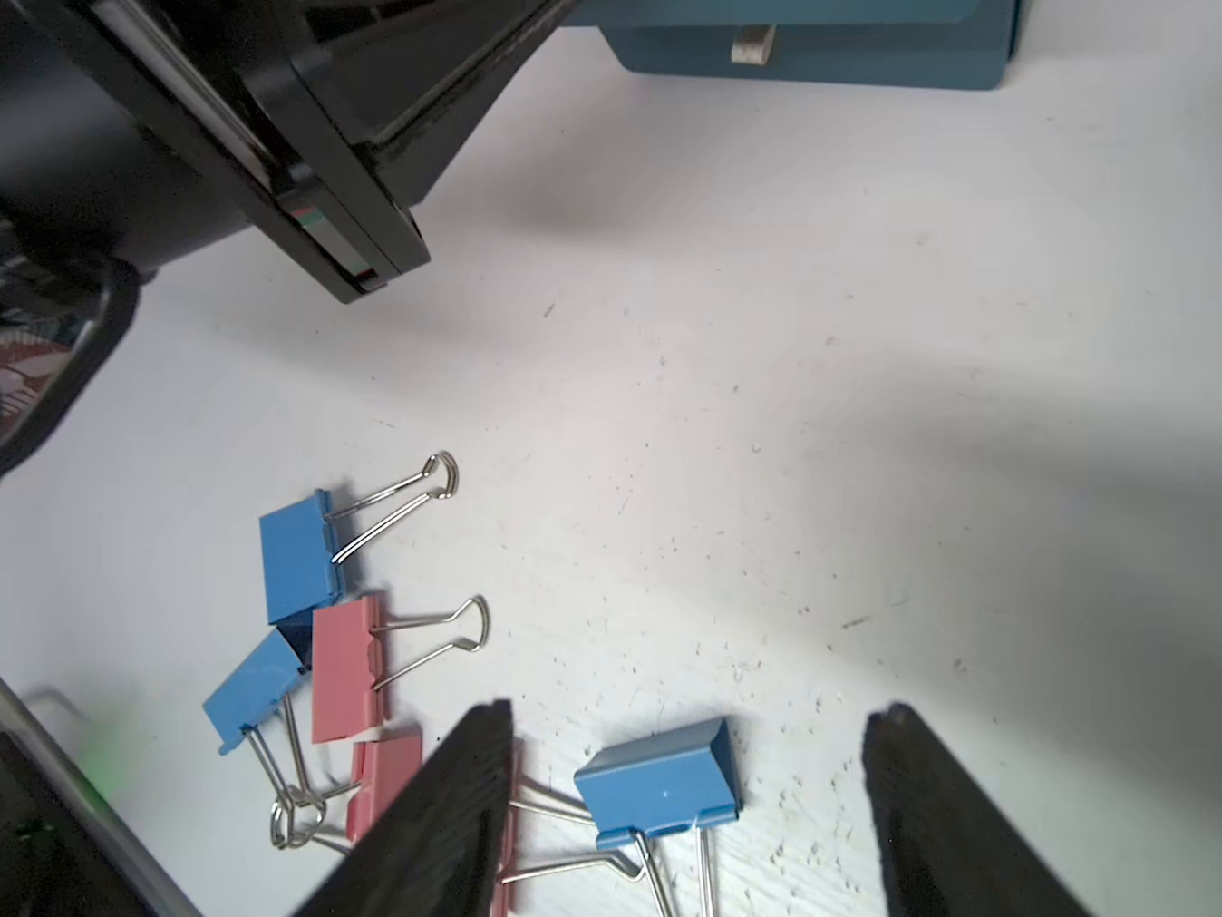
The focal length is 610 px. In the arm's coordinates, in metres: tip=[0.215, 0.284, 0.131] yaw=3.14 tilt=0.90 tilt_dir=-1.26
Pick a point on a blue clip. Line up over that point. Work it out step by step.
Blue clip: at (657, 783)
Spot straight below the gripper: (820, 690)
Offset right in the picture ≈ -0.052 m
Offset up in the picture ≈ -0.027 m
Picture right, in the arm's axes = (cos(yaw), sin(yaw)) = (cos(3.14), sin(3.14)) = (-1.000, 0.002)
Picture up, in the arm's axes = (-sin(yaw), cos(yaw)) = (-0.002, -1.000)
Move = offset right × picture right + offset up × picture up = -0.052 × (-1.000, 0.002) + (-0.027) × (-0.002, -1.000) = (0.052, 0.027) m
Target = tip + move = (0.215, 0.284) + (0.052, 0.027) = (0.267, 0.311) m
Length of the move = √(0.052² + 0.027²) = 0.059 m
Lined up before the move (within 0.02 m)? 0.059 ≥ 0.02, so no
